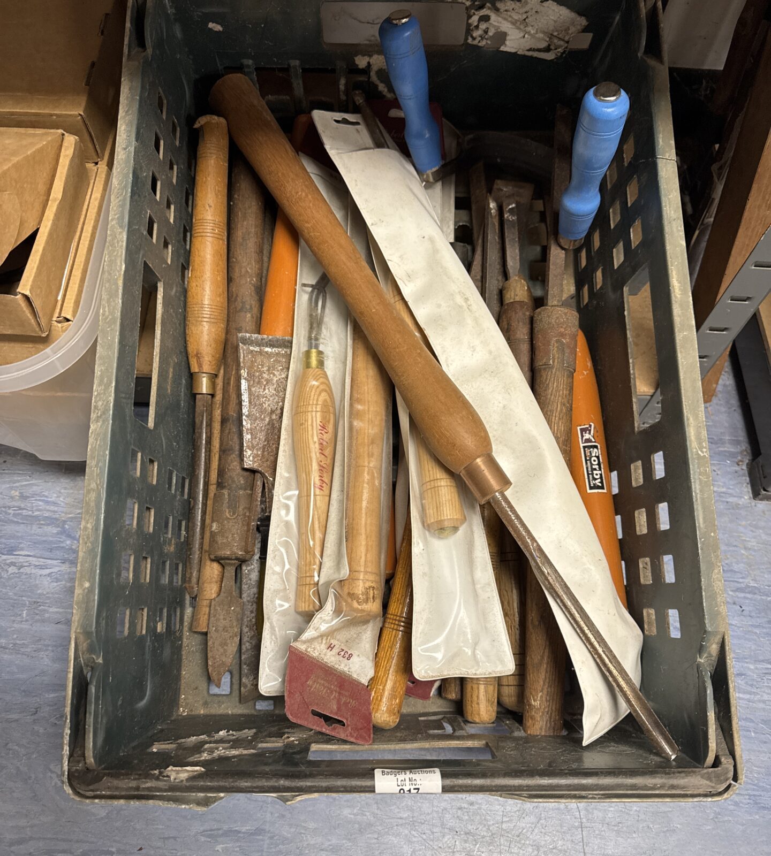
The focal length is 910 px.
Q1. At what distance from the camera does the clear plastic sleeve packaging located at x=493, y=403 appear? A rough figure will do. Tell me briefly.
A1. Looking through the camera, the clear plastic sleeve packaging located at x=493, y=403 is about 68cm away.

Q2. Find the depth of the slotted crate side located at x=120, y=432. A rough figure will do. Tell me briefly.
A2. From the viewpoint of this photo, the slotted crate side located at x=120, y=432 is 63cm away.

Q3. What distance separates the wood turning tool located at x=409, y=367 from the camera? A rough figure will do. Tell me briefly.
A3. The range from the camera to the wood turning tool located at x=409, y=367 is 64cm.

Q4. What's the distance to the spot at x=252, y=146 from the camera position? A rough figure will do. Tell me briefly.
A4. In this image, the depth of the spot at x=252, y=146 is roughly 73cm.

